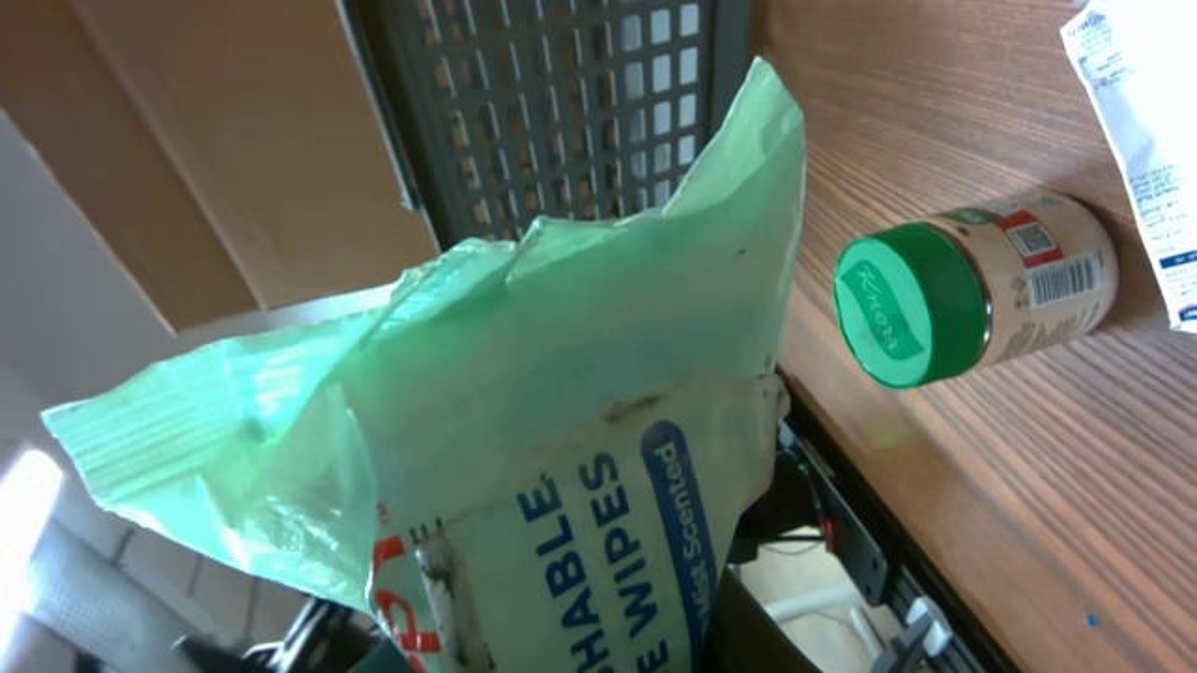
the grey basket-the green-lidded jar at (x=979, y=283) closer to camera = The green-lidded jar
